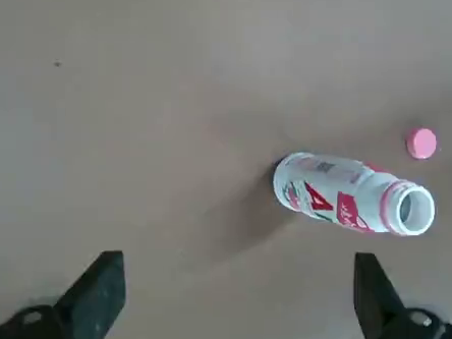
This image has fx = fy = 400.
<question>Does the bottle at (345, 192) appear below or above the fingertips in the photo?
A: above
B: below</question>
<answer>A: above</answer>
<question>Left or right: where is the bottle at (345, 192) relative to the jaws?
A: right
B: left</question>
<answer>A: right</answer>
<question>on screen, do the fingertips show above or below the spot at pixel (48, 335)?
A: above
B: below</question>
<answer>A: above</answer>
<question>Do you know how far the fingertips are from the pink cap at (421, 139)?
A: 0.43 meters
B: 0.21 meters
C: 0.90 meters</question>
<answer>A: 0.43 meters</answer>
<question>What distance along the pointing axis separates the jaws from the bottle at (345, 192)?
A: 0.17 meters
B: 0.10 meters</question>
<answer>A: 0.17 meters</answer>
